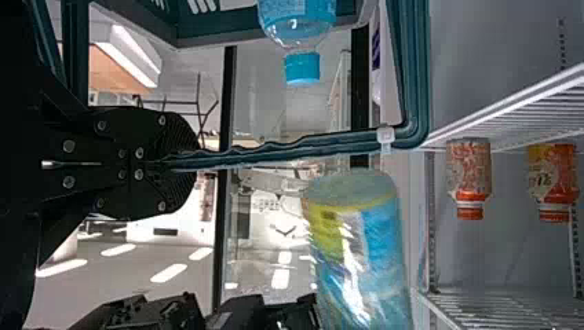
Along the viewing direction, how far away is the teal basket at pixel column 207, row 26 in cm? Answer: about 37.8 centimeters
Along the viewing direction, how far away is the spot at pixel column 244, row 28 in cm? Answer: about 37.3 centimeters
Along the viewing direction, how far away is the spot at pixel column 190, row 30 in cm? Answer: about 37.9 centimeters
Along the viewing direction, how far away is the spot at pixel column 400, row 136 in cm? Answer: about 18.5 centimeters
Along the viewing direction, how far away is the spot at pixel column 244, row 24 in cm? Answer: about 37.2 centimeters
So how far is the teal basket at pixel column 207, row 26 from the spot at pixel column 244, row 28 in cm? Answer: about 4.9 centimeters
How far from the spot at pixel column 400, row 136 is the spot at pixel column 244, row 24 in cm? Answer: about 27.6 centimeters
